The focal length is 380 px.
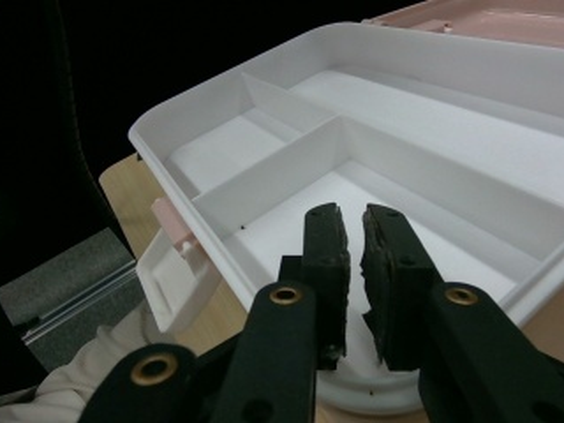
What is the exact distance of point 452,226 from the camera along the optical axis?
0.409 feet

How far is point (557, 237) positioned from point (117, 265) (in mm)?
1497

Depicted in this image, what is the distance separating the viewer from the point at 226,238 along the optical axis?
16.4cm

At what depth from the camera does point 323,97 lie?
237mm

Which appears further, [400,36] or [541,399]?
[400,36]

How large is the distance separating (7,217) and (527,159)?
43.9 centimetres

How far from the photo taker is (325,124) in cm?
16.5

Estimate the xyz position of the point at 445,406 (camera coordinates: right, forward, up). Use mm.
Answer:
(27, 61, -33)

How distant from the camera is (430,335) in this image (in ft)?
0.220

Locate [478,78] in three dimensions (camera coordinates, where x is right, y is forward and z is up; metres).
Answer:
(0.095, 0.177, 0.065)

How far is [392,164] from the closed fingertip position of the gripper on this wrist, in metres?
0.061

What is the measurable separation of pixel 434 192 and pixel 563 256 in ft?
0.241

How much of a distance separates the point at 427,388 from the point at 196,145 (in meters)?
0.199

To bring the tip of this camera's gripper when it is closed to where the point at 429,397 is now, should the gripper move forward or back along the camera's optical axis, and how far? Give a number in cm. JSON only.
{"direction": "back", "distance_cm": 4.5}

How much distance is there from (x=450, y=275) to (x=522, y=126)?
93 mm

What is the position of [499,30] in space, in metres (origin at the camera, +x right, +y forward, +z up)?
(0.169, 0.282, 0.141)

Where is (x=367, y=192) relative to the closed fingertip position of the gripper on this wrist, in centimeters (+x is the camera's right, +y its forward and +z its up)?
(1.6, 4.8, 1.4)

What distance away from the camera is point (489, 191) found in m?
0.114

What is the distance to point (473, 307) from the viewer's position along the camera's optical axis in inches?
2.36

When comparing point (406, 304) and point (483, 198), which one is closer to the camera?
point (406, 304)

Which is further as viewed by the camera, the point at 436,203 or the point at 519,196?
the point at 436,203

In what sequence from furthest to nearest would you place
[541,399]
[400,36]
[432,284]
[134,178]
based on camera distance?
[134,178] → [400,36] → [432,284] → [541,399]

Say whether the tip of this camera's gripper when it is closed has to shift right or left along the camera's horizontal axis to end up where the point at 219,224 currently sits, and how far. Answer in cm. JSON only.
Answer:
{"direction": "left", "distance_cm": 4.4}

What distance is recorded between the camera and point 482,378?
4.7 cm

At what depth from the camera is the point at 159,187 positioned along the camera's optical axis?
43.3 centimetres

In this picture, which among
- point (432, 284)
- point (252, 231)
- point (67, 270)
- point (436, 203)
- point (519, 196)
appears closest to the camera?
point (432, 284)

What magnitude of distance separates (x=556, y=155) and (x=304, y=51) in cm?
17.4
